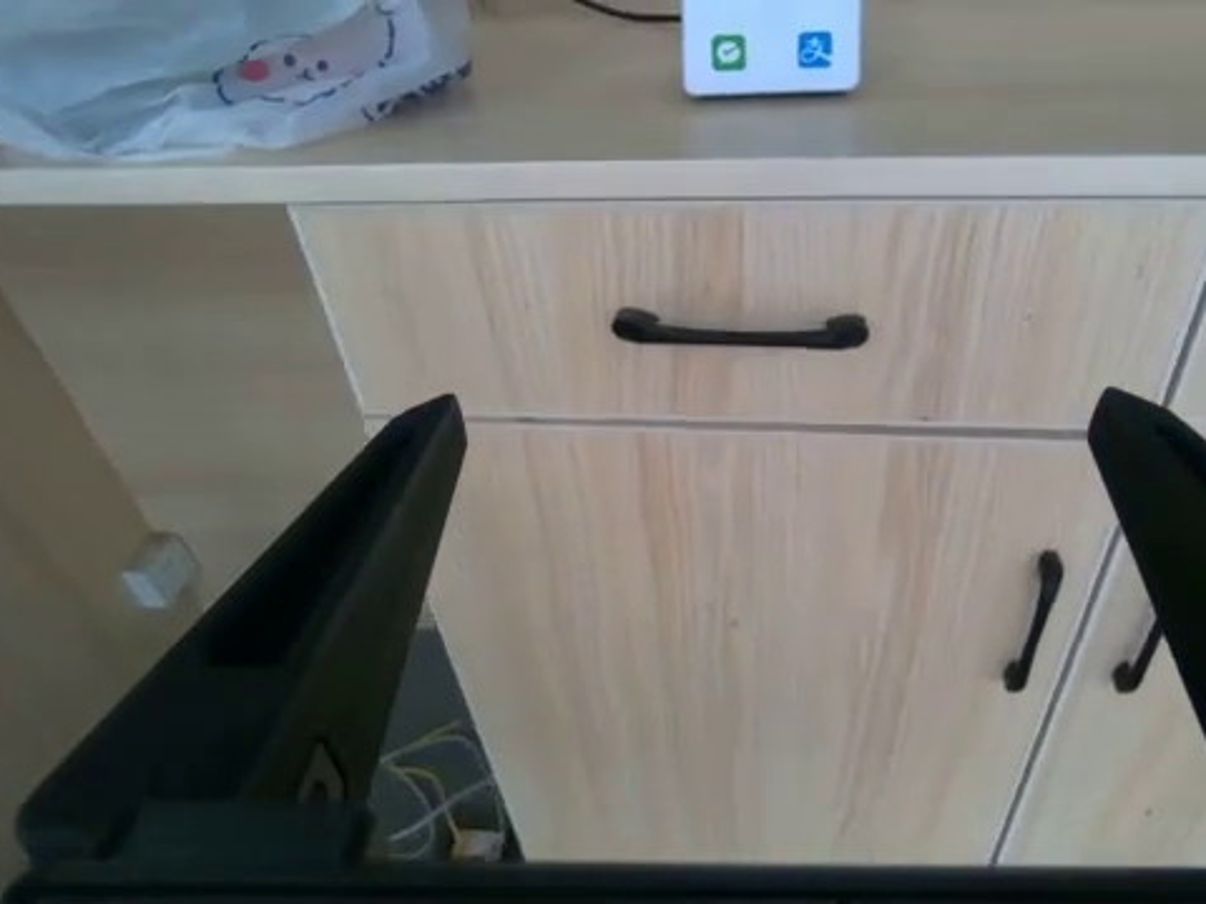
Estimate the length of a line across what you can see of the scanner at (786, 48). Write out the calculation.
Actual size ~ 8.9 cm
Edge pixels: (682, 48), (863, 48)
Apparent size = 863 - 682 = 181 px
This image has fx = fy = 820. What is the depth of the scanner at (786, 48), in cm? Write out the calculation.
Depth = focal length * actual size / apparent size = 820 * 8.9 / 181 = 40.3 cm
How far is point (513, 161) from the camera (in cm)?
35.6
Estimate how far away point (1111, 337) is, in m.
0.38
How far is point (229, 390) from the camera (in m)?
1.01
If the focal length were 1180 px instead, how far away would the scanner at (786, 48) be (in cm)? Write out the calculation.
Depth = focal length * actual size / apparent size = 1180 * 8.9 / 181 = 58.0 cm
